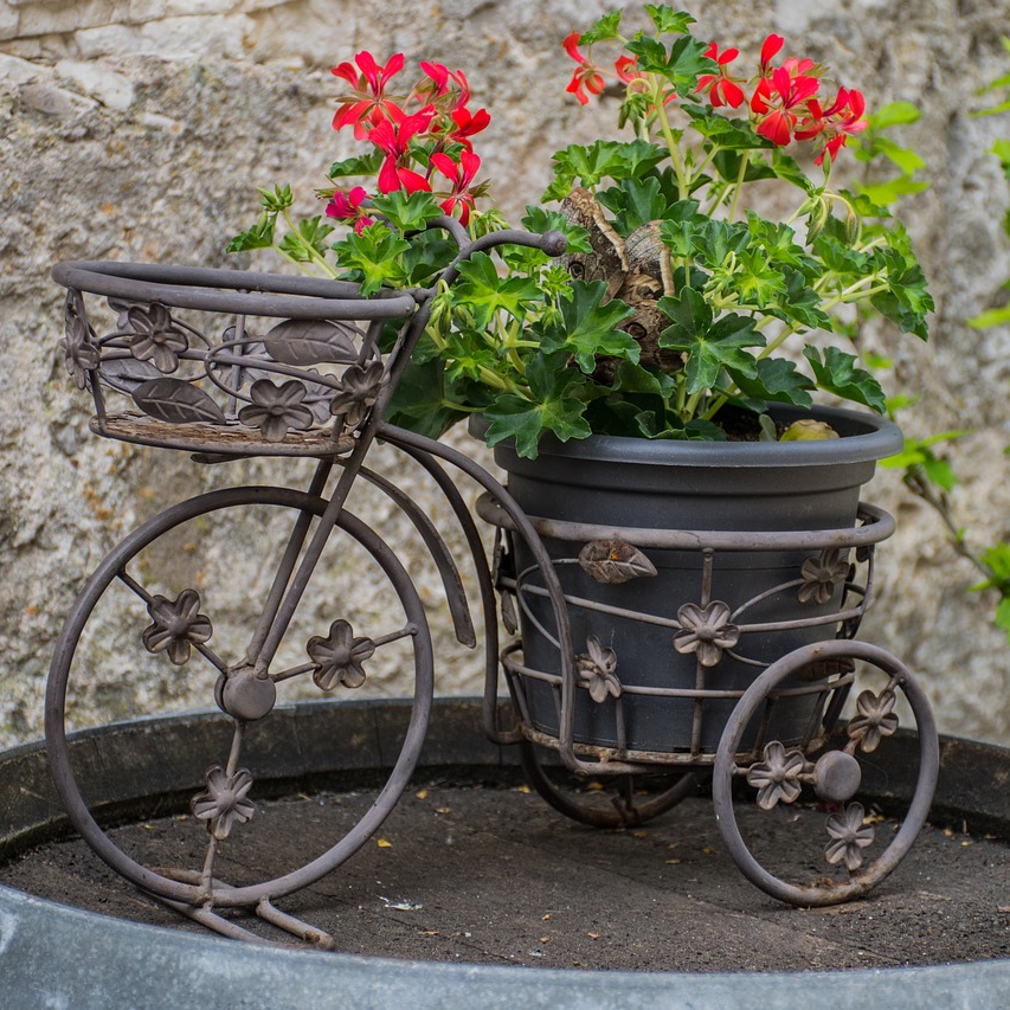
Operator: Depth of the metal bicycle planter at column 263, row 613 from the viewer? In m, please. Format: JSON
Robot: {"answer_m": 0.965}
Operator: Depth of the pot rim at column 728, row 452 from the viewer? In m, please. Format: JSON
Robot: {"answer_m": 0.961}
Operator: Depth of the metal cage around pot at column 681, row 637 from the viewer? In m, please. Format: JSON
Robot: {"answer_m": 0.973}
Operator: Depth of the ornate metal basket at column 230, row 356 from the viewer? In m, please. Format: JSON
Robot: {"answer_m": 0.884}
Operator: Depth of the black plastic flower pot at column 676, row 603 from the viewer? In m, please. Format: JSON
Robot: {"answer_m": 0.985}
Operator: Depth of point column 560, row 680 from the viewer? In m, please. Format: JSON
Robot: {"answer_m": 1.010}
